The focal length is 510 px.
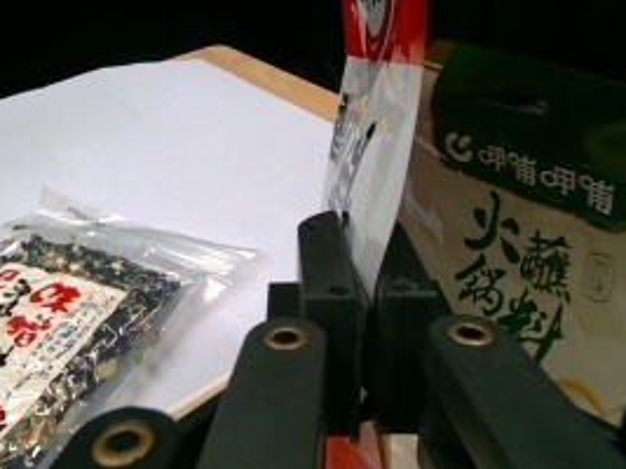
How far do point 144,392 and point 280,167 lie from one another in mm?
227

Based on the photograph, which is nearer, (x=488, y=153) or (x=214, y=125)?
(x=488, y=153)

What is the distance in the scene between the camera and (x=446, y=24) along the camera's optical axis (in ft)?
4.903

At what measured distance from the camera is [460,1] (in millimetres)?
1436

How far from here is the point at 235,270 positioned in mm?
330

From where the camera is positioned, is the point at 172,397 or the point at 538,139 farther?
the point at 172,397

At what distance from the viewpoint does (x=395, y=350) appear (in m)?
0.079

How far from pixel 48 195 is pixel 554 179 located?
1.305 ft

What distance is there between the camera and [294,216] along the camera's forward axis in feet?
1.253

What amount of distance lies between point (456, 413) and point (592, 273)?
11.6 centimetres

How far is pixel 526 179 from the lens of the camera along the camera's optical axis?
0.539 feet

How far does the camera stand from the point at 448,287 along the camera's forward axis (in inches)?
8.27

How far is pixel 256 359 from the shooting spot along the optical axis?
0.066 metres

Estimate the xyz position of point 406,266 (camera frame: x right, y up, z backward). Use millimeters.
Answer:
(16, -5, -87)

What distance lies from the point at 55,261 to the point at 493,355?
332mm

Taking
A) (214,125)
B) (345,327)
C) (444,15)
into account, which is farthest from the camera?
(444,15)

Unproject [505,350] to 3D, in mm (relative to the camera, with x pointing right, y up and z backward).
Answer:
(25, -15, -68)

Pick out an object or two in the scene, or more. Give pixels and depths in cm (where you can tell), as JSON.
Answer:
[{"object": "red packet", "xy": [378, 66]}, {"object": "green label", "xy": [554, 130], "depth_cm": 14.7}]
